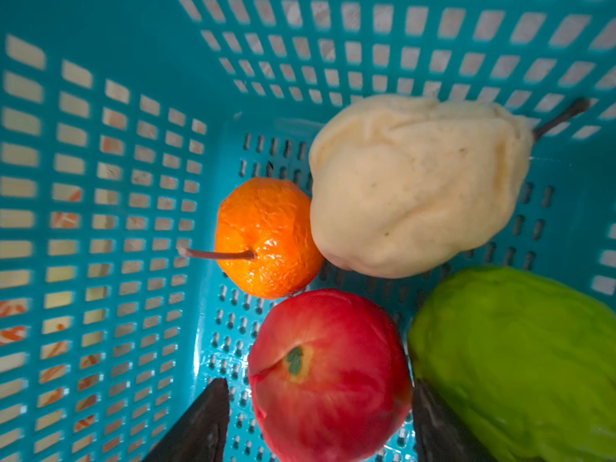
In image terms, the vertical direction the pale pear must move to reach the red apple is down.
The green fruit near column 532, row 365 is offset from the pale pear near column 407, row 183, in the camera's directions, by 0.032 m right, 0.048 m down and 0.008 m back.
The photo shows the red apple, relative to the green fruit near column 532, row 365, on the left.
